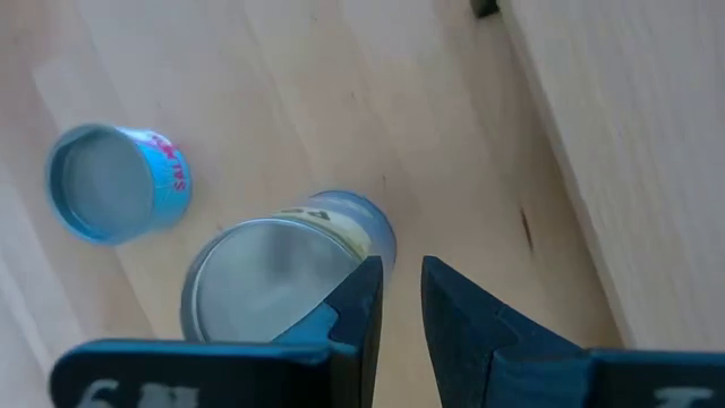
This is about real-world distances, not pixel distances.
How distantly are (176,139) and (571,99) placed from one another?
0.209 m

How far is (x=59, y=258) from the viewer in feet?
0.789

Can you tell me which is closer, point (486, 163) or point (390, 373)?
point (486, 163)

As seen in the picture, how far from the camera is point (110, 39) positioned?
21.5 centimetres

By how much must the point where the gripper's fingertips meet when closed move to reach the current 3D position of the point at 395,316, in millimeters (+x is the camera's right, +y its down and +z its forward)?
(8, 45, 106)

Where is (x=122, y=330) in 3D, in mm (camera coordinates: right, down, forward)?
(-161, 82, 241)

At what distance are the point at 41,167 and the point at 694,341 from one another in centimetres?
36.4

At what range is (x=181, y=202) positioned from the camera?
212mm

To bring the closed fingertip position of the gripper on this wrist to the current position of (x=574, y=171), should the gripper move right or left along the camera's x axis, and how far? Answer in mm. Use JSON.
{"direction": "right", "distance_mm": 75}

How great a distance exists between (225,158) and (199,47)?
0.065m

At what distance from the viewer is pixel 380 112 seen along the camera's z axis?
0.659ft

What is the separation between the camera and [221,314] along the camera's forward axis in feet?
0.403

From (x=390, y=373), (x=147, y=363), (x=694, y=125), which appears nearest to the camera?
(x=147, y=363)

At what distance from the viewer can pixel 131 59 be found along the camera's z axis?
0.707 ft

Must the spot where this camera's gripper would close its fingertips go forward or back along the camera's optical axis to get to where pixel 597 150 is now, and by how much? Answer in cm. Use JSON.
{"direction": "forward", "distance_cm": 3.7}

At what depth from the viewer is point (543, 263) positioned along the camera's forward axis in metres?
0.200

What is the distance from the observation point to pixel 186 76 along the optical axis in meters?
0.212

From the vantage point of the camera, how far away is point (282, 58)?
204 millimetres

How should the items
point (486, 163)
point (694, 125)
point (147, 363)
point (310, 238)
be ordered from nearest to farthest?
1. point (147, 363)
2. point (310, 238)
3. point (694, 125)
4. point (486, 163)

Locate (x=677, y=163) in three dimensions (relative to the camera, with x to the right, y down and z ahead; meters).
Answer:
(0.124, -0.017, 0.143)

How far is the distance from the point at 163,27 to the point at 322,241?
0.587ft

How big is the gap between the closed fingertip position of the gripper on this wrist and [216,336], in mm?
66

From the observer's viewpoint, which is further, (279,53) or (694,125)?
(279,53)

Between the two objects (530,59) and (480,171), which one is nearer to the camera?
(530,59)

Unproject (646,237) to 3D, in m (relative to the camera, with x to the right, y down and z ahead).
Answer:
(0.115, 0.012, 0.149)

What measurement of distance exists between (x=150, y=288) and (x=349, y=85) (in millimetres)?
179

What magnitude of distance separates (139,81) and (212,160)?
0.064 meters
